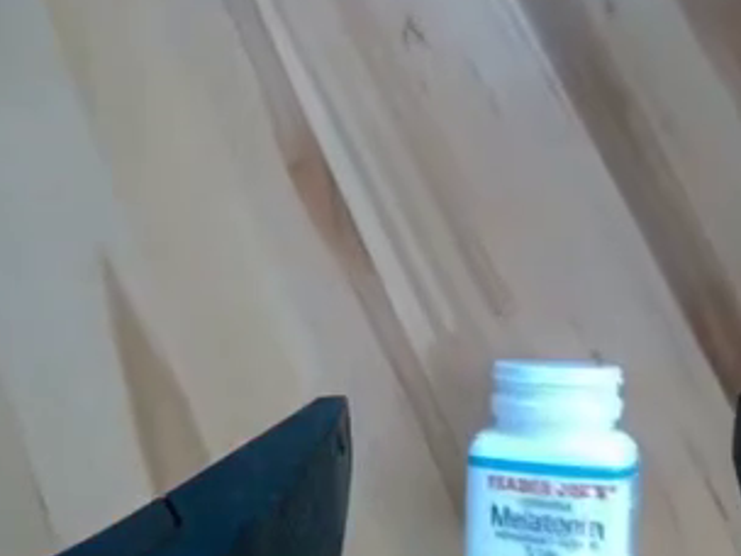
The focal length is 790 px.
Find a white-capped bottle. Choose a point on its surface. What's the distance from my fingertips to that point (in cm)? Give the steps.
Where the fingertips would meet: at (555, 424), depth ~ 10.9 cm
White-capped bottle: at (552, 459), depth ~ 21.9 cm
Ahead = object depth - fingertip depth = 21.9 - 10.9 = 11.0 cm
Right of the fingertips ~ 1.0 cm
Down from the fingertips ~ 2.8 cm
Straight-line distance = sqrt(ahead**2 + right**2 + down**2) = sqrt(11.0**2 + 1.0**2 + 2.8**2) = 11.4 cm
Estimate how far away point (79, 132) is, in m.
0.323
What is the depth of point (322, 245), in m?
0.288
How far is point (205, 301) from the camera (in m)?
0.302
